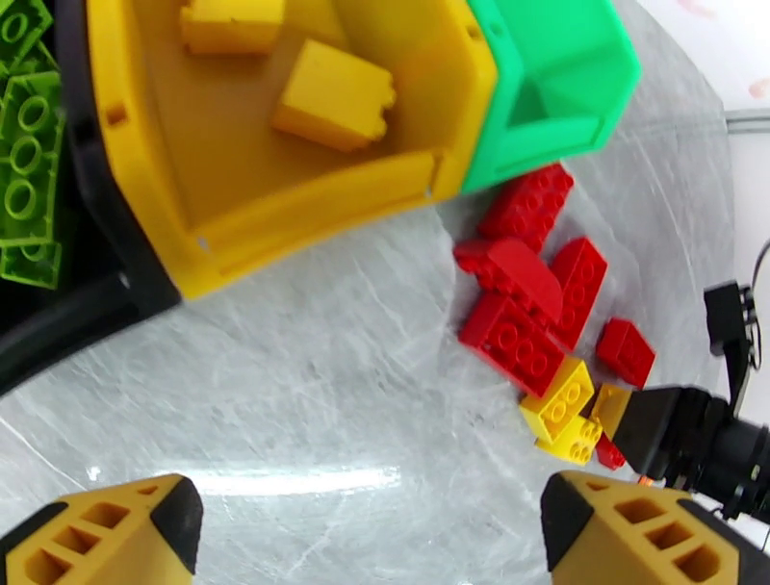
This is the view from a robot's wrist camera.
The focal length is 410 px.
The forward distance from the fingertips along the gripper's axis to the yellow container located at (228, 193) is 4.2 inches.
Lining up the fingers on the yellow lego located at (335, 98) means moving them 0.6 inches to the left and 3.5 inches up.
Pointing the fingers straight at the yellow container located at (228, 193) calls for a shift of 2.5 inches to the left and 2.0 inches up.
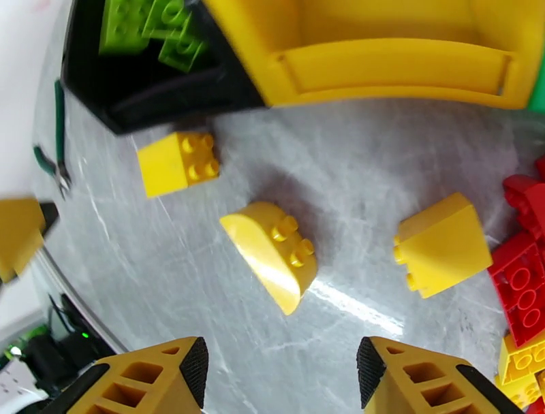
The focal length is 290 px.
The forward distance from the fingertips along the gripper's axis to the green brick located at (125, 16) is 4.3 inches.
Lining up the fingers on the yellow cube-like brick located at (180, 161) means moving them 2.3 inches to the left and 1.5 inches up.
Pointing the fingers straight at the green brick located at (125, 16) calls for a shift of 3.9 inches to the left and 5.3 inches up.
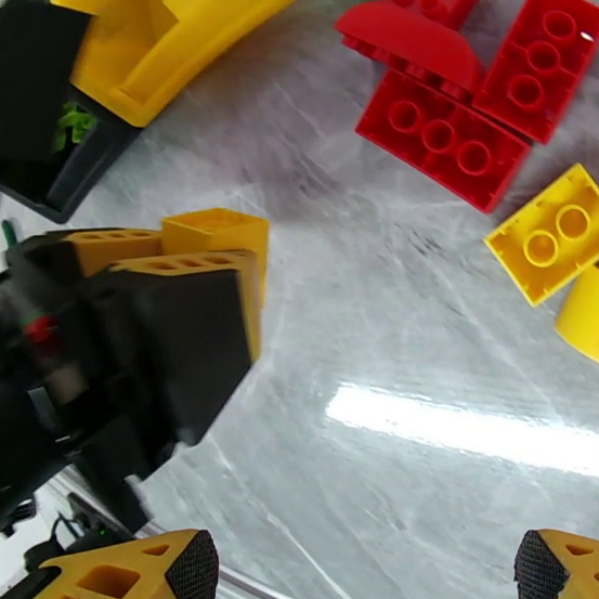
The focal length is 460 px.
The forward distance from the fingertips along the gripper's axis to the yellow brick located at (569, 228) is 3.7 inches.
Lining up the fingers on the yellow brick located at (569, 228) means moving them 2.9 inches to the right and 1.9 inches up.
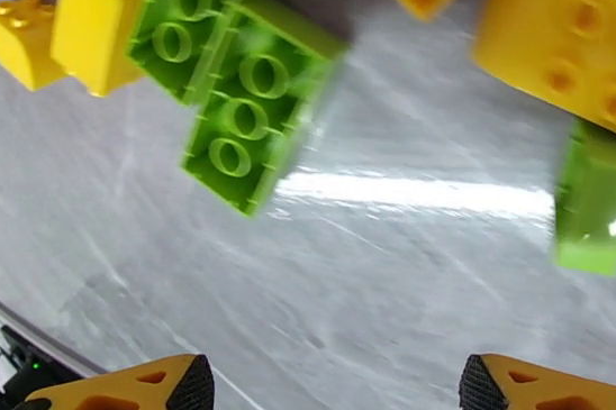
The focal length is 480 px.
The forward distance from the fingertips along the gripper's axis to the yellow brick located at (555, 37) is 1.8 inches.
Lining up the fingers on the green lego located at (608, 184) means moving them 2.5 inches to the right and 1.2 inches up.
